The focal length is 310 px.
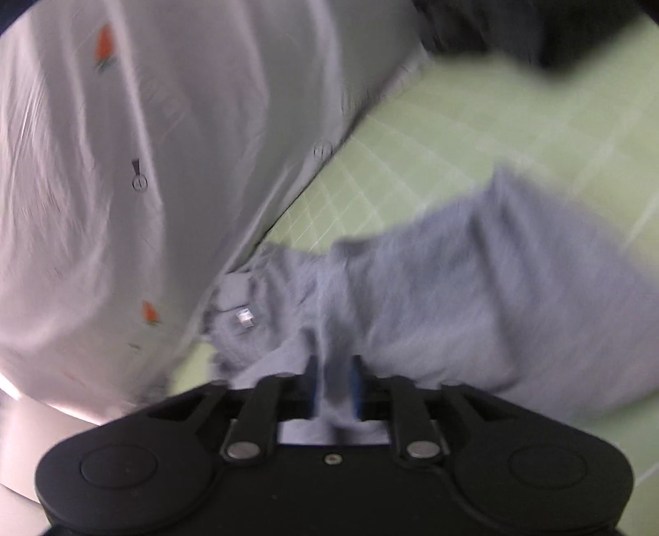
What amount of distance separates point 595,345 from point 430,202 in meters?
0.160

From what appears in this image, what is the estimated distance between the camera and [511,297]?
0.440 feet

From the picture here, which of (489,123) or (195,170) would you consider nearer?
(489,123)

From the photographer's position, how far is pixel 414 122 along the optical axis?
0.939ft

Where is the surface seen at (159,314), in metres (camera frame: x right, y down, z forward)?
(-0.340, 0.052, 0.521)

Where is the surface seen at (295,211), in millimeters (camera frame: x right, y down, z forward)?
(-60, -109, 432)

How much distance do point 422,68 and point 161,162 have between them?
0.375m

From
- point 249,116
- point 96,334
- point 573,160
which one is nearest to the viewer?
point 573,160

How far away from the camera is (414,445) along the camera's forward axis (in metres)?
0.057

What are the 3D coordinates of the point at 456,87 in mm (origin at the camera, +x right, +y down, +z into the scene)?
(124, -208, 254)

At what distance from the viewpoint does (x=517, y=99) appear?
0.600 feet

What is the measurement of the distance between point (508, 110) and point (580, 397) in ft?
0.698

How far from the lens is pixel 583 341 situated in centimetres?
9.6

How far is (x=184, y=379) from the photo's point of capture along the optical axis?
1.817 ft

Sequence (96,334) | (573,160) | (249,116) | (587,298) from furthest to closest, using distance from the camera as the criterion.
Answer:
1. (96,334)
2. (249,116)
3. (573,160)
4. (587,298)

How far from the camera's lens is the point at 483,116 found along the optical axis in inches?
8.18

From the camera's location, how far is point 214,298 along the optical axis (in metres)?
0.498

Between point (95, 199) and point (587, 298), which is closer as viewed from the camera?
point (587, 298)

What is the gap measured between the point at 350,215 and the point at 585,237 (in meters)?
0.226

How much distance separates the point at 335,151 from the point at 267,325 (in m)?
0.264

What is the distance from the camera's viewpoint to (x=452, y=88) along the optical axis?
0.851 feet

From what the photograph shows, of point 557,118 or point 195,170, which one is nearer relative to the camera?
point 557,118

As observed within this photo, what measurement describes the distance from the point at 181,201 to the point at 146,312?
244mm
